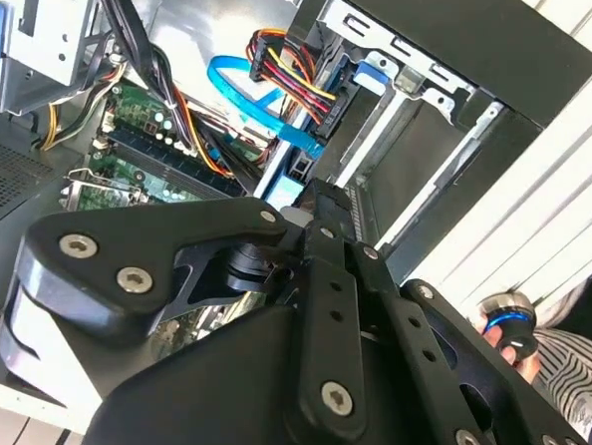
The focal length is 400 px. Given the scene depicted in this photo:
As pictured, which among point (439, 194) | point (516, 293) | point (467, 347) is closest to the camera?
point (467, 347)

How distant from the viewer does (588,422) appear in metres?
0.571

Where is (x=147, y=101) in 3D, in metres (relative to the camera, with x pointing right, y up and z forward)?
(-0.135, 0.110, 0.357)

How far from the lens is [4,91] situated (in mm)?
214

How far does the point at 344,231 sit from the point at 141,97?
0.956ft

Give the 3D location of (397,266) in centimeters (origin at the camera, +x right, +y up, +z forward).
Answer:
(6.1, -2.7, 23.9)

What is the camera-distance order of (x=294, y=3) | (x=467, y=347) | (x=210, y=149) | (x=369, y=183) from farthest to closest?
(x=369, y=183), (x=210, y=149), (x=294, y=3), (x=467, y=347)

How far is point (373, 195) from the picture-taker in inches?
14.14

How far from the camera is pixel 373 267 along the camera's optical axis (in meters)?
0.124

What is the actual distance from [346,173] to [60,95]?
198 mm

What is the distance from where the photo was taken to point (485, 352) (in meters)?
0.104

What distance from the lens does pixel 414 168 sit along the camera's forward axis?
291mm

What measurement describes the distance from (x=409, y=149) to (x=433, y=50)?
0.491 feet

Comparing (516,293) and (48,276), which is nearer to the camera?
(48,276)

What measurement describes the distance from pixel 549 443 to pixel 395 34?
0.161 meters

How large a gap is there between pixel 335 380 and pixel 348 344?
0.036 ft

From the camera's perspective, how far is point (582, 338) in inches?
25.05

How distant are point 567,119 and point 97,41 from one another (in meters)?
0.396

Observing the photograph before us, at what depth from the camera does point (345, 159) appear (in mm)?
227

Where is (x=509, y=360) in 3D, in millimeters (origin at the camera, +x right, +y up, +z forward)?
(238, -154, 433)

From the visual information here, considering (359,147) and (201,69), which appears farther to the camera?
(201,69)

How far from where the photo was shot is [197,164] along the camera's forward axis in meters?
0.373
